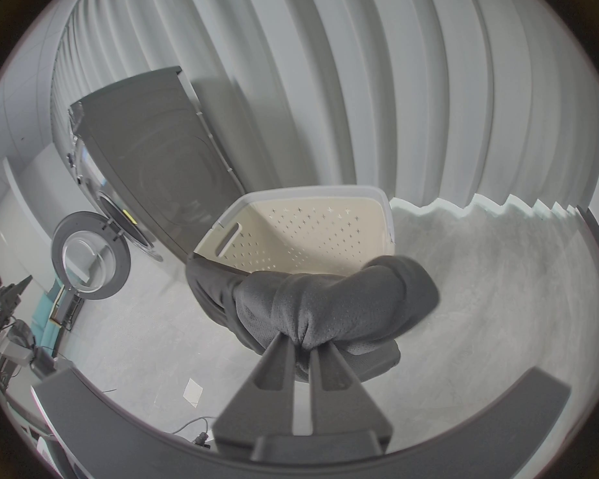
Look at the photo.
the point at (x=231, y=186) minus the point at (x=197, y=145) depth: 16.6 centimetres
the point at (x=236, y=113) minus the point at (x=203, y=145) depth: 9.5 centimetres
the point at (x=429, y=217) minus the point at (x=252, y=86) depth: 16.4 centimetres
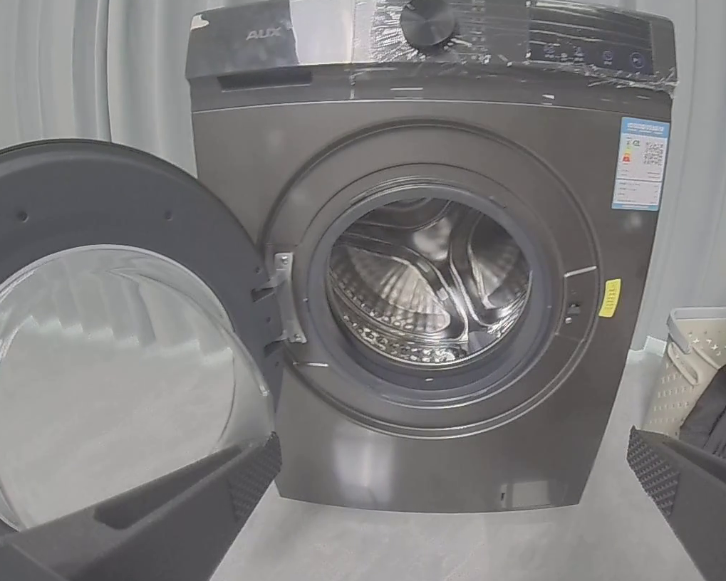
the point at (x=712, y=255) minus the point at (x=505, y=453) depth: 31.4 centimetres
the point at (x=632, y=492) minus the point at (x=133, y=214) depth: 29.1 centimetres
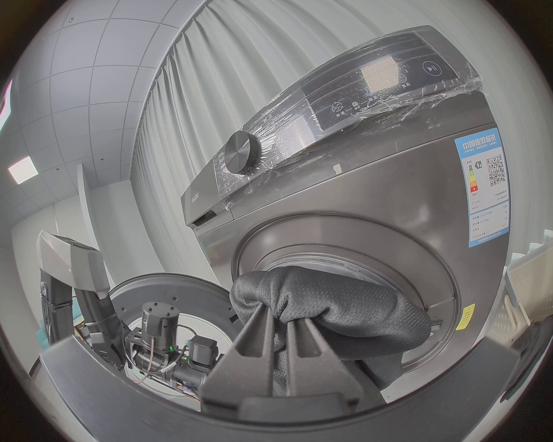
the point at (x=176, y=200) minus the point at (x=202, y=158) depth: 46.0 centimetres
